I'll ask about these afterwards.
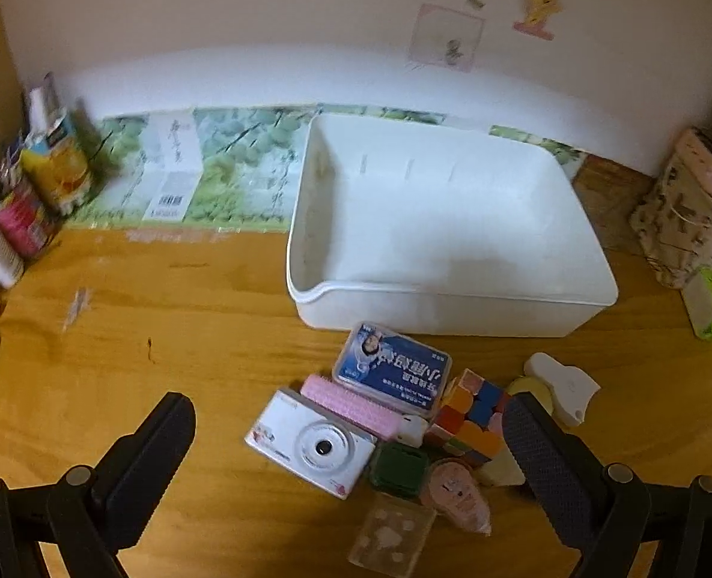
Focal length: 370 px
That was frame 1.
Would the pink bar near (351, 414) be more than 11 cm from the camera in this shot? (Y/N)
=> Y
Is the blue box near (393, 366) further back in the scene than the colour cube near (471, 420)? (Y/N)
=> Y
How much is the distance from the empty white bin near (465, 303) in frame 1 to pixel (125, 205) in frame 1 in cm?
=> 42.6 cm
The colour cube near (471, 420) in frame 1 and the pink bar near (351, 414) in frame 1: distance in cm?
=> 9.2 cm
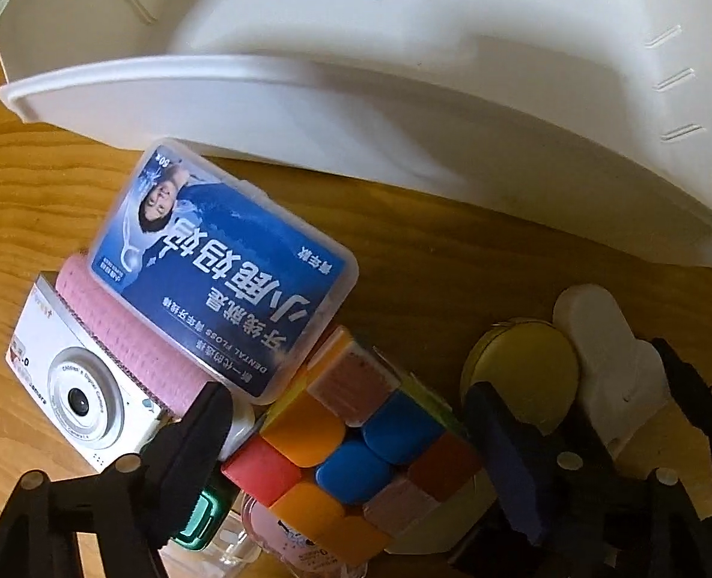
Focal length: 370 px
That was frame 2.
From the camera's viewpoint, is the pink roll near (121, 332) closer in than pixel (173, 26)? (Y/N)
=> Y
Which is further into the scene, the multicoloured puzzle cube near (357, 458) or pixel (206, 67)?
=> the multicoloured puzzle cube near (357, 458)
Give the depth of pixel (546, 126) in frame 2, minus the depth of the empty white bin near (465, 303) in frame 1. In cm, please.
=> -23.5 cm
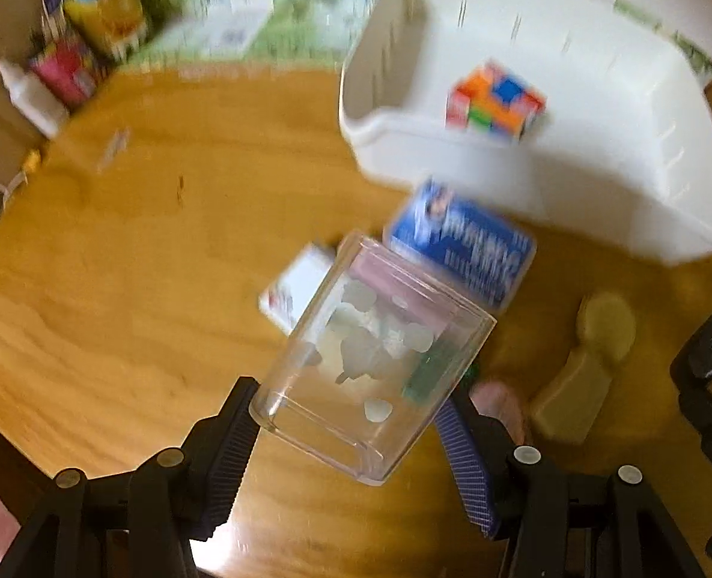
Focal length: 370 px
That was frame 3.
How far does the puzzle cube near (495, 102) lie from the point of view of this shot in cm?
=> 24.2 cm
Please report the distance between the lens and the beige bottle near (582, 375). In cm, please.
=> 22.1 cm
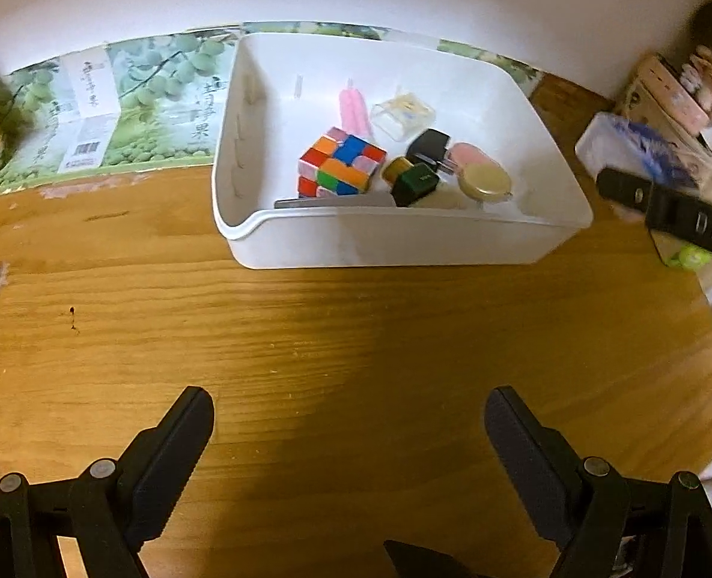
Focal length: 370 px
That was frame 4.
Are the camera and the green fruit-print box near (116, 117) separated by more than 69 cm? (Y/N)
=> N
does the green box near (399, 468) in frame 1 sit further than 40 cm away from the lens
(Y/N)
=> N
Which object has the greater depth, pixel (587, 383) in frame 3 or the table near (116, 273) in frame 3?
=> the table near (116, 273) in frame 3
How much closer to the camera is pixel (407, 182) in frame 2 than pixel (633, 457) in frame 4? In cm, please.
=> 15.3 cm
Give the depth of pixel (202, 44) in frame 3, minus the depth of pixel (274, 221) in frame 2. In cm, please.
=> 24.8 cm
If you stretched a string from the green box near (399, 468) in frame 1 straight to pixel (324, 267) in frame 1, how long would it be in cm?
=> 21.5 cm
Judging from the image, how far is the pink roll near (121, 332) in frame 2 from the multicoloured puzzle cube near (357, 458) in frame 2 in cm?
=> 9.4 cm
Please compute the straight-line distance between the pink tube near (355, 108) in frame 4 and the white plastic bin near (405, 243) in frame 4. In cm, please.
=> 19.0 cm
